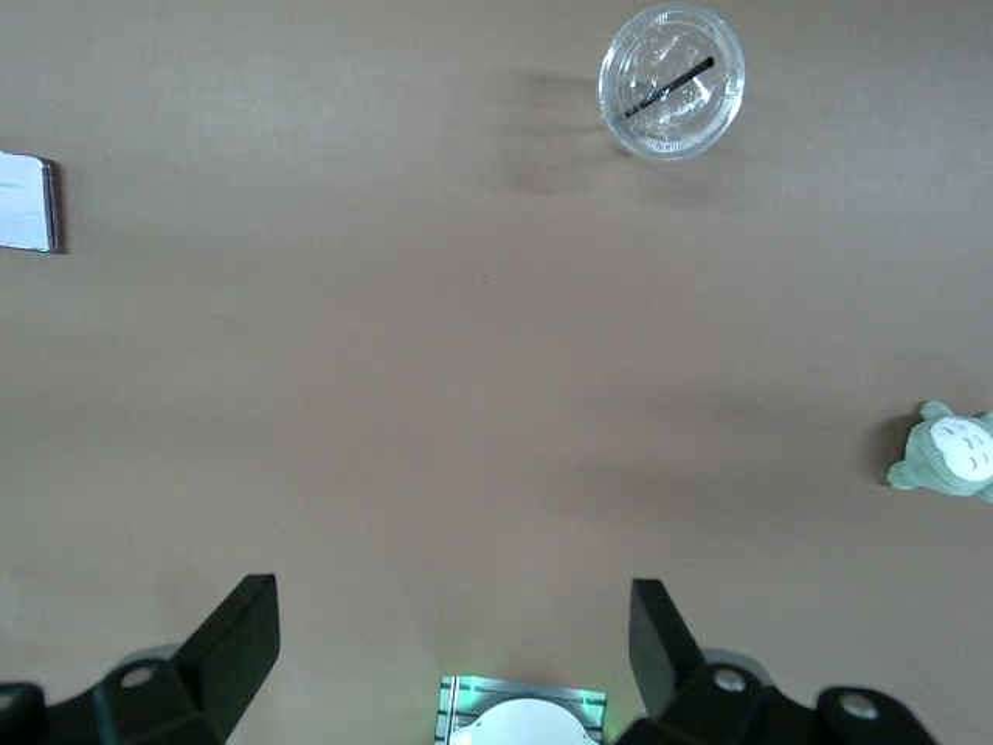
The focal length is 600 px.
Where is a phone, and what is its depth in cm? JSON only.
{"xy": [28, 202], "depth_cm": 55.7}
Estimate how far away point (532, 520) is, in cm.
64.7
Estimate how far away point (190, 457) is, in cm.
64.0
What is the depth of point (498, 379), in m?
0.609
